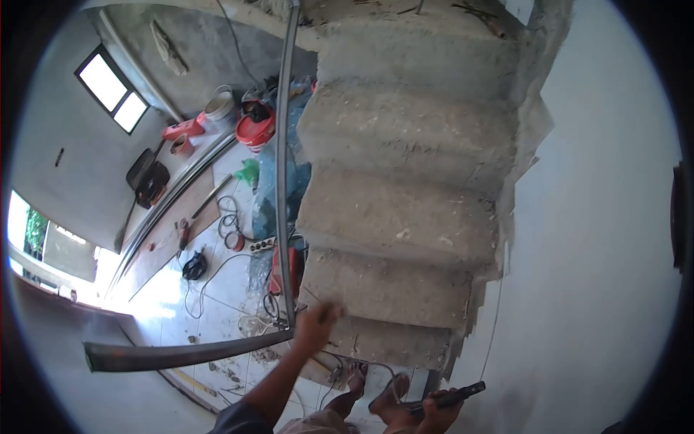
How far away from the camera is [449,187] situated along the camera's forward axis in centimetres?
77.4

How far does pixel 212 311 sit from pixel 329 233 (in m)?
1.208

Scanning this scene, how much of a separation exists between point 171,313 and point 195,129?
1952 millimetres

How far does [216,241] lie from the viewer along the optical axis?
1.482 metres

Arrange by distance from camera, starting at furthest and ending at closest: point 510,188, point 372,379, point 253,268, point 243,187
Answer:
point 243,187, point 253,268, point 372,379, point 510,188

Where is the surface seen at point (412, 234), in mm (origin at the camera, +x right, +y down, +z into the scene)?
(209, 53, 716)

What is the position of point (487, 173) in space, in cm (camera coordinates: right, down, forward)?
(46.7, -15.0, 63.9)

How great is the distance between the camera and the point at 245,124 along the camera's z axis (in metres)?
1.366

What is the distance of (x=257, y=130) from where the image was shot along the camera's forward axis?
4.314 feet

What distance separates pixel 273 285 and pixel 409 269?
70.4cm

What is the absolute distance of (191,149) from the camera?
6.392 feet

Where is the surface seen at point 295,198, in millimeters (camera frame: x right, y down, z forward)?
(-303, -113, 1226)

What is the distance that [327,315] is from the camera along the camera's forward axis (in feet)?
1.397

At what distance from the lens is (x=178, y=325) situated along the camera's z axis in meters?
1.269

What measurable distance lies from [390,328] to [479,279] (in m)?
0.498

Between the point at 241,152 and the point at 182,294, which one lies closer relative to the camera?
the point at 182,294

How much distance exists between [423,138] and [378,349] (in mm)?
953

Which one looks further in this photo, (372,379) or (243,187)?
(243,187)

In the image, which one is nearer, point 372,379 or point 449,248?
point 449,248

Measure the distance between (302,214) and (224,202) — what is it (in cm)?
117.7

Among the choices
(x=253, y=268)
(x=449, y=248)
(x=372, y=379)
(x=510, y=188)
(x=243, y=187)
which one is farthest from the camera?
(x=243, y=187)

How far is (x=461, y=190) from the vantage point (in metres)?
0.764

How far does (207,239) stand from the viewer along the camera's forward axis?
1482 mm
